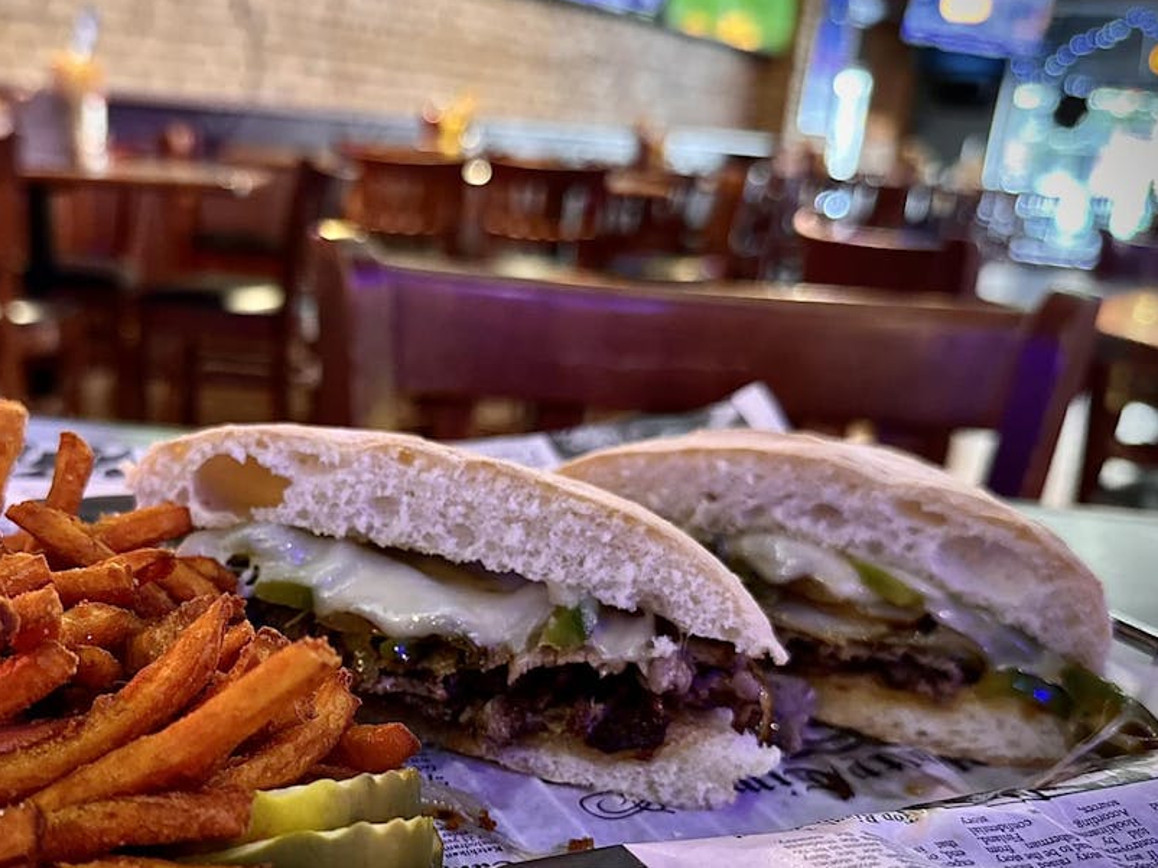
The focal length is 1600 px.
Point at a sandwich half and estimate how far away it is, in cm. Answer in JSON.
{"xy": [493, 601], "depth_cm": 31.3}
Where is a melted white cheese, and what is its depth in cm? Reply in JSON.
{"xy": [416, 591], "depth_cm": 31.1}
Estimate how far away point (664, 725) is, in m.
0.307
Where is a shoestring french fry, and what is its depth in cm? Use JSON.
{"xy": [199, 730], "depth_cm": 22.4}
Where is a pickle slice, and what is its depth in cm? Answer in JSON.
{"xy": [337, 860], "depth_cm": 22.5}
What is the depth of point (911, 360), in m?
0.442
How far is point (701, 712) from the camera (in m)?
0.309
